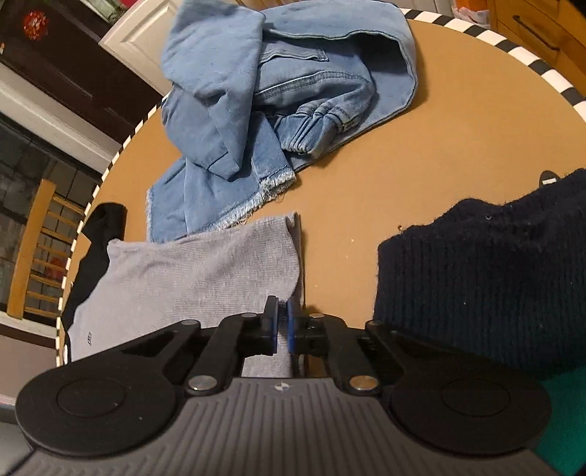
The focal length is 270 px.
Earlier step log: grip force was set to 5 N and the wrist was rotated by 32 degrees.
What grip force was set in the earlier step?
The grip force was set to 5 N.
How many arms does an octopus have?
An octopus has eight arms.
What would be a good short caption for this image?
A black gripper reaches over a grey garment on a table strewn with clothes.
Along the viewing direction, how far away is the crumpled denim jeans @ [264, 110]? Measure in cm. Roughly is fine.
around 22cm
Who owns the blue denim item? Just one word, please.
Unknown
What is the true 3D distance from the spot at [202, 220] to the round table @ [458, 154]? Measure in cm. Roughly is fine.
around 21cm
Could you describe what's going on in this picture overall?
Several pieces of clothing, including blue denim, a grey garment and dark knitted fabric, lie on a tan table with a black-and-white checkered edge. A black two-fingered gripper reaches in from the bottom, over the grey garment. A wooden chair is visible in the background on the left.
